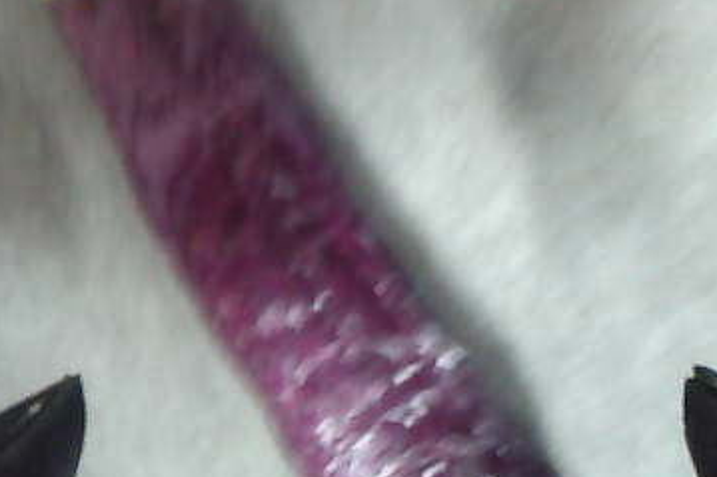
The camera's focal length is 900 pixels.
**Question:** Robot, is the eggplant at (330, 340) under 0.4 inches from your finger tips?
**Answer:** no

